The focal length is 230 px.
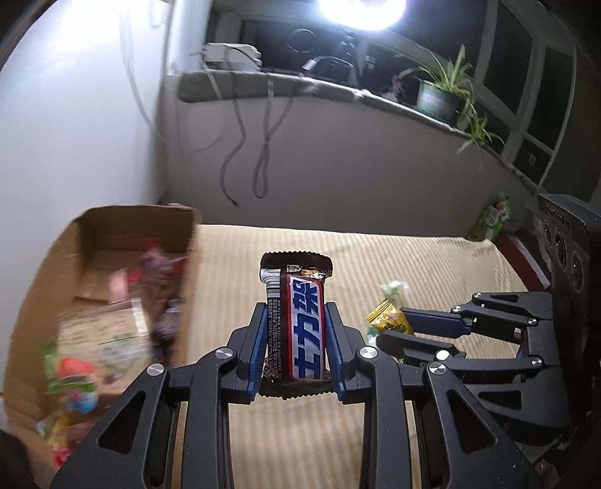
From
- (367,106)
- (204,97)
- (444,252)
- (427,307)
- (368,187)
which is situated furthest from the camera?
(368,187)

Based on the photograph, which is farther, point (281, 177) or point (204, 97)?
point (281, 177)

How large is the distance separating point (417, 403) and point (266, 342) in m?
0.072

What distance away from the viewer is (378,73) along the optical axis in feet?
3.162

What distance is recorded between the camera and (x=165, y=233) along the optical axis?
227 mm

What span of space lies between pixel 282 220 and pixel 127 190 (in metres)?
0.432

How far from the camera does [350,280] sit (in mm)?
266

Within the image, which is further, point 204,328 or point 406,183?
point 406,183

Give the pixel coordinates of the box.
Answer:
(101,301)

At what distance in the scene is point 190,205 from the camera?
597mm

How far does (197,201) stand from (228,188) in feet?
0.330

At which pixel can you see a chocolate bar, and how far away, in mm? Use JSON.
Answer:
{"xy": [297, 320], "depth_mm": 106}

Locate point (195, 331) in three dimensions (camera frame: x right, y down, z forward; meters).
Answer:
(-0.092, 0.076, 0.188)

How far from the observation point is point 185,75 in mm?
369

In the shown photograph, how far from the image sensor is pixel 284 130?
494mm

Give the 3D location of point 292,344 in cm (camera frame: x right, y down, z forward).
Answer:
(-0.2, 4.5, 10.1)

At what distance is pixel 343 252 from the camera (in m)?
0.298

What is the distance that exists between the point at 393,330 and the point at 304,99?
0.501m

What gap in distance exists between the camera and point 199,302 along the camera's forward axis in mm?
210
